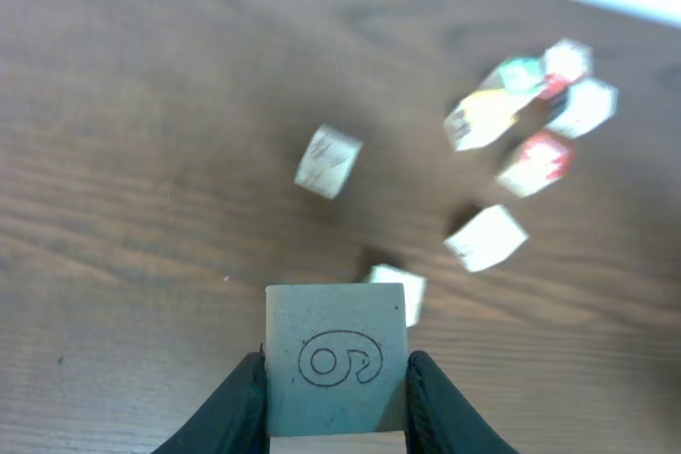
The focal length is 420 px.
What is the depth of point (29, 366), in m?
0.223
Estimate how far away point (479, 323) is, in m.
0.288
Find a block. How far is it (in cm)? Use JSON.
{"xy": [335, 323], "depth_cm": 8.6}
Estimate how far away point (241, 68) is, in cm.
31.2
